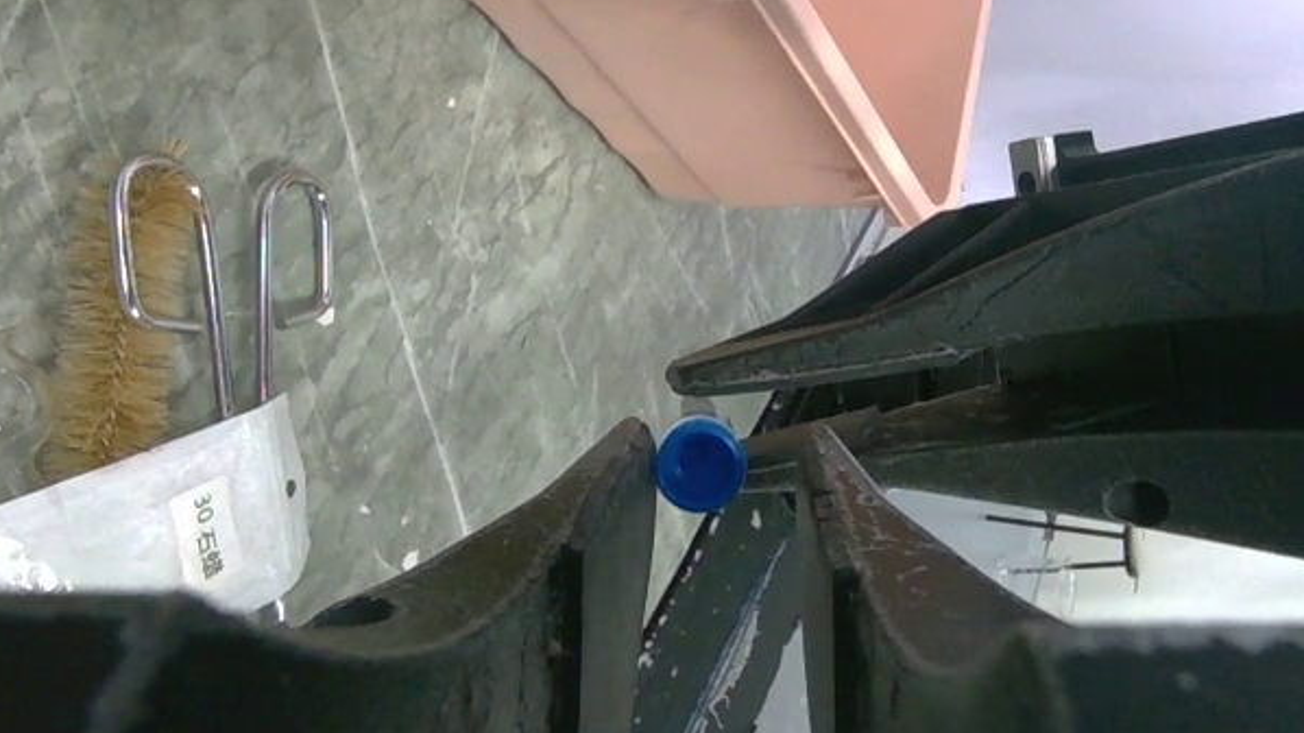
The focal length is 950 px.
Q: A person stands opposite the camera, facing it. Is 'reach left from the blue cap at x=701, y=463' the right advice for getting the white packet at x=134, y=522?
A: No
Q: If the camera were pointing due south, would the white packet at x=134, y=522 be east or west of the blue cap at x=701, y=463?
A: East
